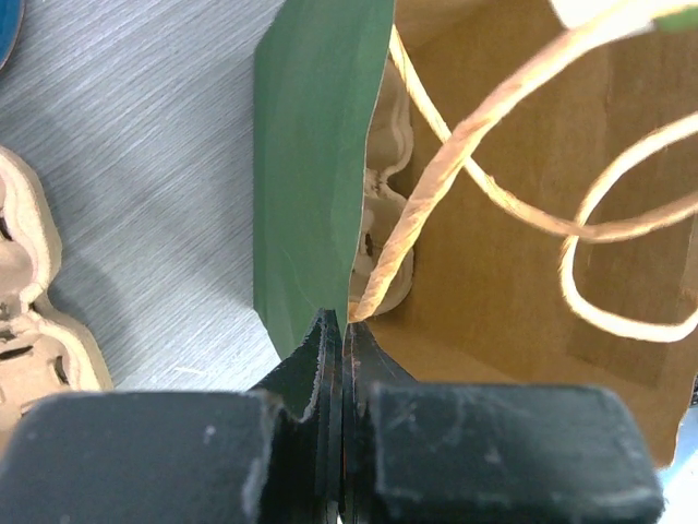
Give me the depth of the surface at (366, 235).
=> 14.0 in.
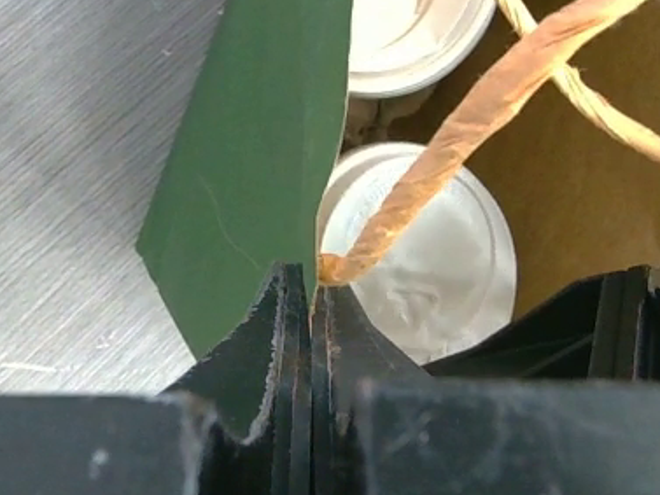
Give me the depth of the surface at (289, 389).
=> 3.2 in.
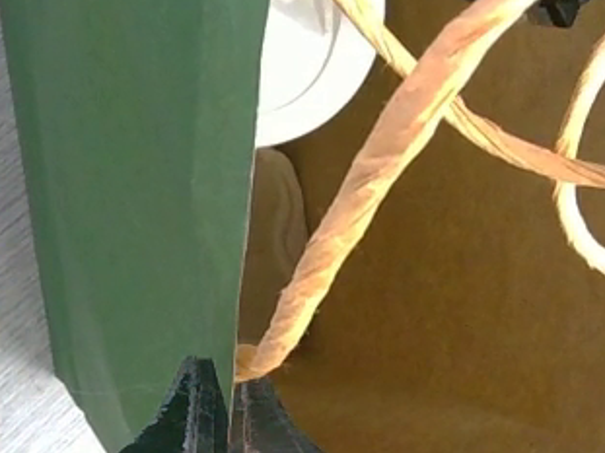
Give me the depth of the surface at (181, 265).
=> 5.7 in.
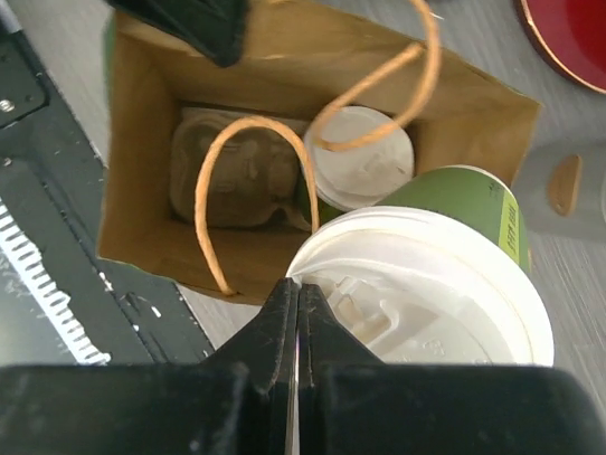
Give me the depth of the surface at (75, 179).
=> 17.2 in.
